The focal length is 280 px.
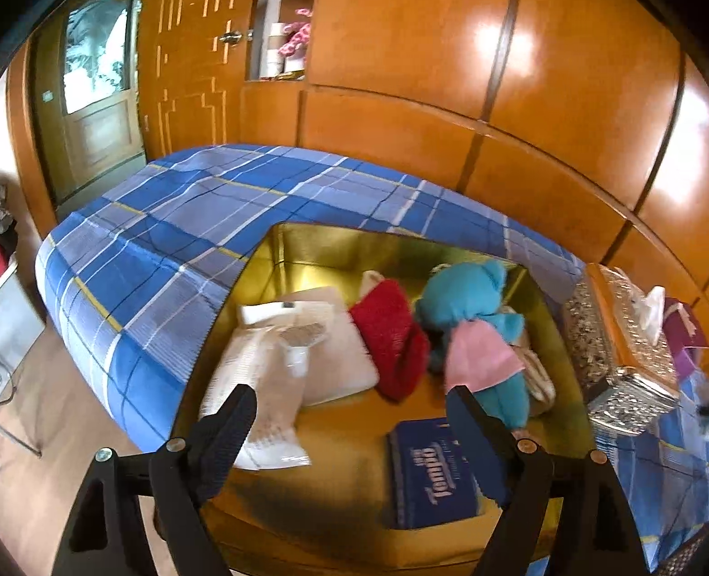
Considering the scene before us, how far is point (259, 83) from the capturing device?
1.786 feet

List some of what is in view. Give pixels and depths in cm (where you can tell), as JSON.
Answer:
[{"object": "gold box", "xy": [307, 247], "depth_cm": 28.6}, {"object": "pink skirt", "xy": [475, 338], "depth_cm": 20.7}, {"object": "blue tissue pack", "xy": [432, 474], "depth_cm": 13.5}, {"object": "silver tissue box", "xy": [626, 356]}, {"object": "white pillow-like pack", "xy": [339, 351], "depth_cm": 20.0}, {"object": "white printed packet", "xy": [266, 379], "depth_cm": 14.5}]

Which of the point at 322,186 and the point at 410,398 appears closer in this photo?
the point at 410,398

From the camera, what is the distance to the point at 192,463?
0.187 feet

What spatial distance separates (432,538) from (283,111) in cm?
78.1

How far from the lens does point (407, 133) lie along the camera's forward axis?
0.505 m

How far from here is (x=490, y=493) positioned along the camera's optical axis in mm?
59

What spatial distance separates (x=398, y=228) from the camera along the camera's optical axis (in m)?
0.379

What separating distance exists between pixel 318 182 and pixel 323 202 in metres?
0.074

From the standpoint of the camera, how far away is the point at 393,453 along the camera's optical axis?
0.531ft

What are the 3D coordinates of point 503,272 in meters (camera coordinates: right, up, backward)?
(0.126, 0.015, -0.212)

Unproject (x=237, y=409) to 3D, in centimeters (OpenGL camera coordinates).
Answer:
(-4.2, -4.3, -8.7)

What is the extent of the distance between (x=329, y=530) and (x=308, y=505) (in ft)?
0.076

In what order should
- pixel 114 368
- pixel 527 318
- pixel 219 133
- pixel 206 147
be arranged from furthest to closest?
pixel 219 133, pixel 206 147, pixel 527 318, pixel 114 368

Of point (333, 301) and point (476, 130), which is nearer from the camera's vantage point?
point (333, 301)

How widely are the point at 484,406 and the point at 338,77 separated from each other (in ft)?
2.068

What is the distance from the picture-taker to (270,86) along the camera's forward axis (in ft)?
1.766

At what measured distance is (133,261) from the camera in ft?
0.884
